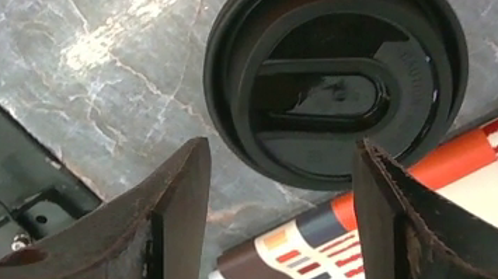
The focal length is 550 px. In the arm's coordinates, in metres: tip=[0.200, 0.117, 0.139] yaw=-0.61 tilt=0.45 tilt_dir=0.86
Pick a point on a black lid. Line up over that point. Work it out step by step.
Black lid: pixel (335, 48)
Going straight down, the gripper lands at: (277, 107)
Offset right in the picture ≈ 0.018 m
Offset up in the picture ≈ 0.020 m
Picture right, in the arm's axes = (cos(yaw), sin(yaw)) = (cos(-0.61), sin(-0.61)) = (0.820, -0.573)
Picture up, in the arm's axes = (-sin(yaw), cos(yaw)) = (0.573, 0.820)
Move = offset right × picture right + offset up × picture up = 0.018 × (0.820, -0.573) + 0.020 × (0.573, 0.820) = (0.026, 0.006) m
Goal = tip + move = (0.200, 0.117) + (0.026, 0.006) = (0.226, 0.123) m
Distance to move = √(0.026² + 0.006²) = 0.027 m
Lined up before moving (within 0.02 m)? 0.027 ≥ 0.02, so no
